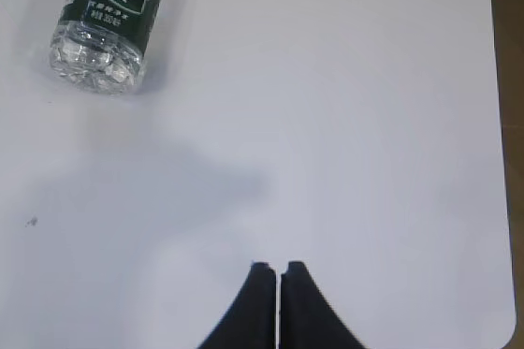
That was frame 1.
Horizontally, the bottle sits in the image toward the left.
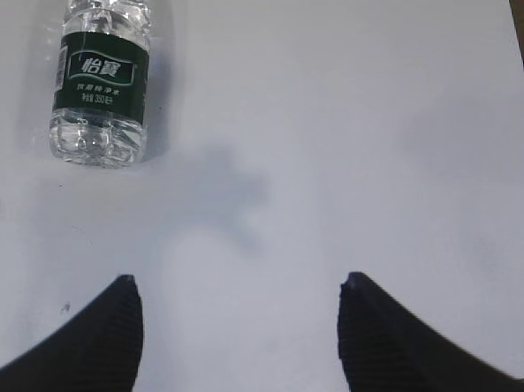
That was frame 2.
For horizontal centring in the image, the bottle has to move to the right.
